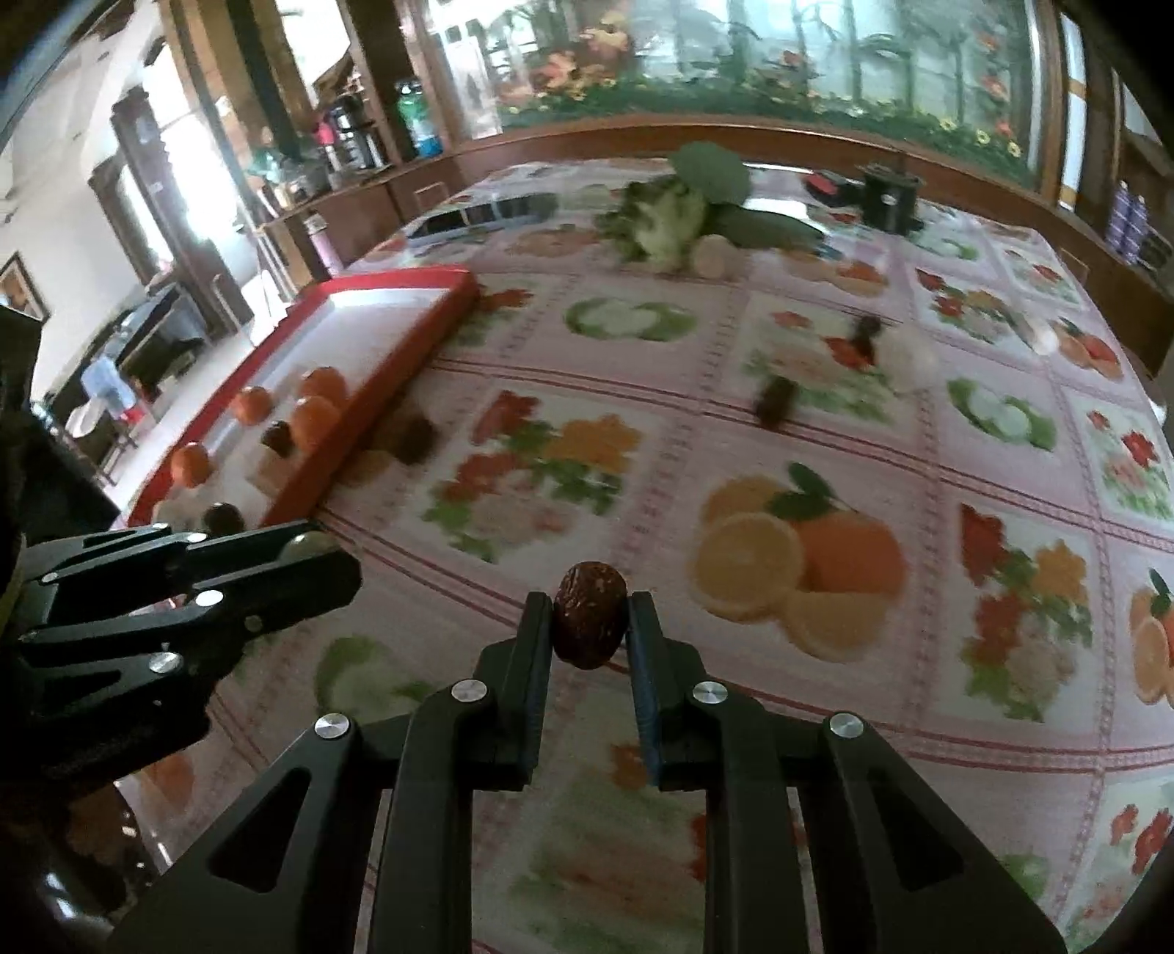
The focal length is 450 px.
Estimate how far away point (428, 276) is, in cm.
31.1
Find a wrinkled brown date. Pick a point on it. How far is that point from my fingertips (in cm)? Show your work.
Where the fingertips would meet: pixel (587, 613), depth ≈ 12.9 cm
Wrinkled brown date: pixel (588, 624), depth ≈ 11.1 cm
Forward = object depth - fingertip depth = 11.1 - 12.9 = -1.8 cm
Right of the fingertips ≈ 0.0 cm
Down from the fingertips ≈ -0.2 cm
Total distance = √(forward² + right² + down²) = √((-1.8)² + 0.0² + (-0.2)²) = 1.8 cm
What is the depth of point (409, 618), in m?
0.171
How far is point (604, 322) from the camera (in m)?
0.264
